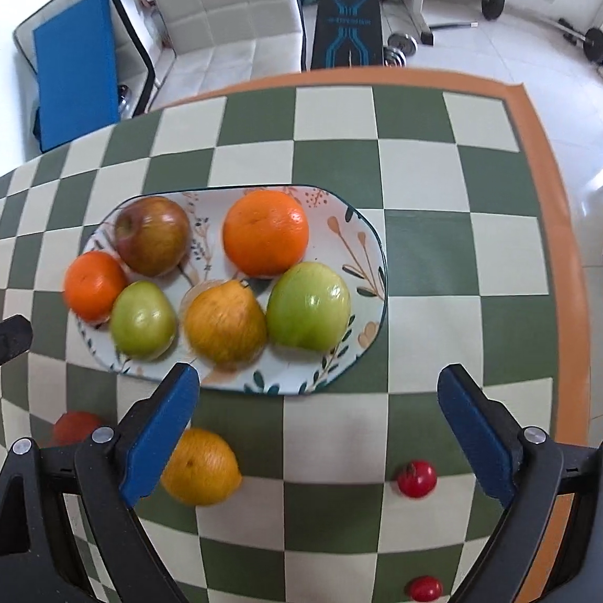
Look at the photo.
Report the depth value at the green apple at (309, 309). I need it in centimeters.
19.3
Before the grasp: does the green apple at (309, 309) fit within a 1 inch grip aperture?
No.
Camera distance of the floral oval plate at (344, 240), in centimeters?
24.3
